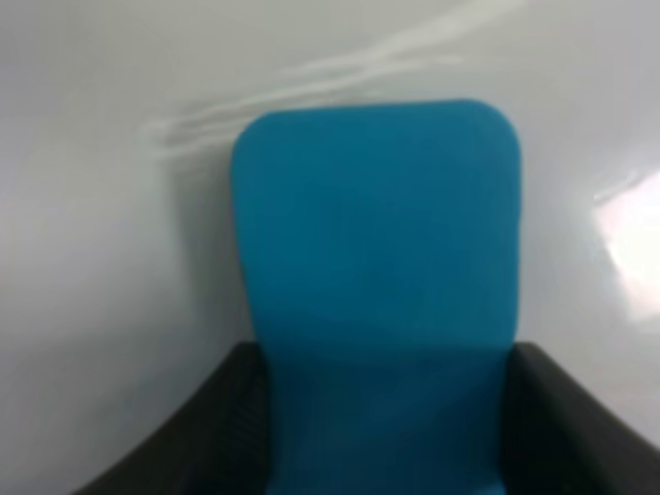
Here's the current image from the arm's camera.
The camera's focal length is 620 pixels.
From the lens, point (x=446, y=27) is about 12.9 cm away.
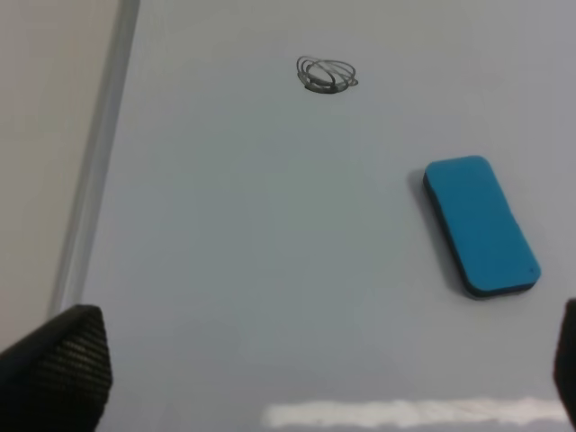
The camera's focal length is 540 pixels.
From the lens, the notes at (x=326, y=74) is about 57.3 cm away.
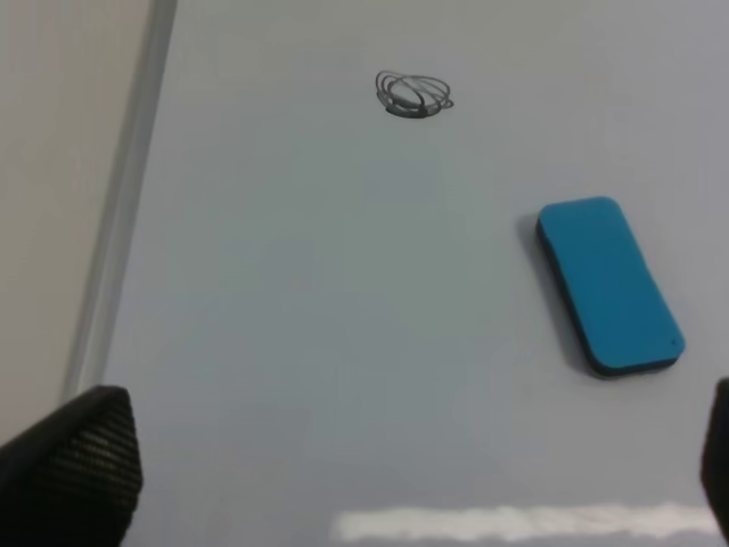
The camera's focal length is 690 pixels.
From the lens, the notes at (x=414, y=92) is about 57.4 cm away.
